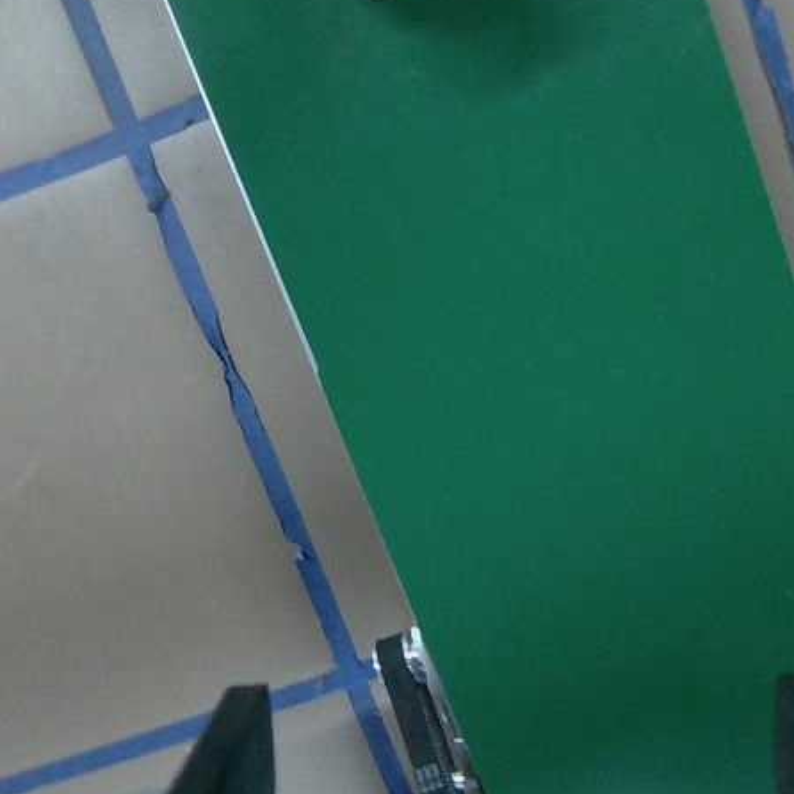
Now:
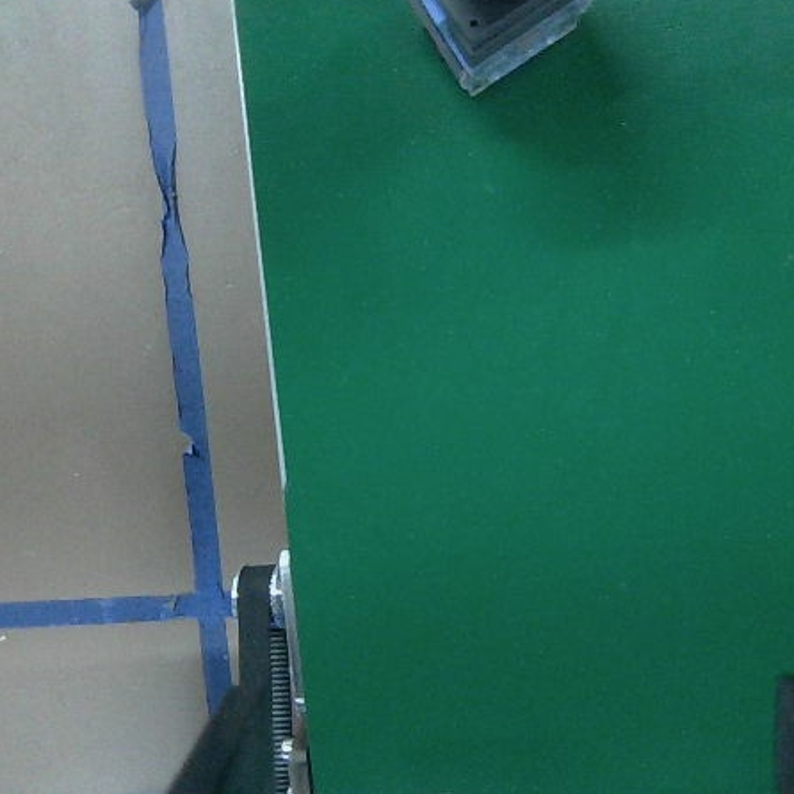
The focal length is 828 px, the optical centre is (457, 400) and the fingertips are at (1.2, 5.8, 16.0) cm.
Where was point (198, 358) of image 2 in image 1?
[285, 479]
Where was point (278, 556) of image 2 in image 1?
[406, 626]
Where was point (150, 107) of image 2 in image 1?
[187, 288]
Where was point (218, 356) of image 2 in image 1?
[301, 473]
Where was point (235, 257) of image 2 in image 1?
[292, 389]
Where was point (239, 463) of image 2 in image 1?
[344, 554]
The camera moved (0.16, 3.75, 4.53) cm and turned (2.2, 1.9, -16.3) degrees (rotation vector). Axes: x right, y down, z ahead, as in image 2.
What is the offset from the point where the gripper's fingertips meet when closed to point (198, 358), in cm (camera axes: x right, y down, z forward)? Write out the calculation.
Same point in image 1: (285, 479)
Lens distortion: small
Corrected for the turn = (285, 479) rotated by (-2.2, -1.9, 16.3) degrees = (236, 455)
Shift in y = 455 - 358 = 97 px
Pixels from centre = 455 - 400 = 55 px
Depth = (focal length * move down - pixels from centre * move ahead) / shift = (828 * 3.75 - 55 * 4.53) / 97 = (3105 - 249.15) / 97 = 2855.85 / 97 = 29.4 cm
Right of the camera = (x - centre x) * depth / focal length = (198 - 457) * 29.4 / 828 = -9.2 cm
Down from the camera = (y - centre y) * depth / focal length = (358 - 400) * 29.4 / 828 = -1.5 cm
From the fingertips = (right, down, depth) - fingertips = (-9.2, -1.5, 29.4) - (1.2, 5.8, 16.0) = (-10.4, -7.3, 13.4) cm
Between the fingers? no
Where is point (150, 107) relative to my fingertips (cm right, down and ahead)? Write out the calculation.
Same point in image 1: (187, 288)
Lens distortion: small
Corrected for the turn = (187, 288) rotated by (-2.2, -1.9, 16.3) degrees = (197, 243)
Shift in y = 243 - 107 = 136 px
Pixels from centre = 243 - 400 = -157 px
Depth = (focal length * move down - pixels from centre * move ahead) / shift = (828 * 3.75 - (-157) * 4.53) / 136 = (3105 - (-711.21)) / 136 = 3816.21 / 136 = 28.1 cm
Right of the camera = (x - centre x) * depth / focal length = (150 - 457) * 28.1 / 828 = -10.4 cm
Down from the camera = (y - centre y) * depth / focal length = (107 - 400) * 28.1 / 828 = -9.9 cm
From the fingertips = (right, down, depth) - fingertips = (-10.4, -9.9, 28.1) - (1.2, 5.8, 16.0) = (-11.6, -15.7, 12.1) cm
Between the fingers? no
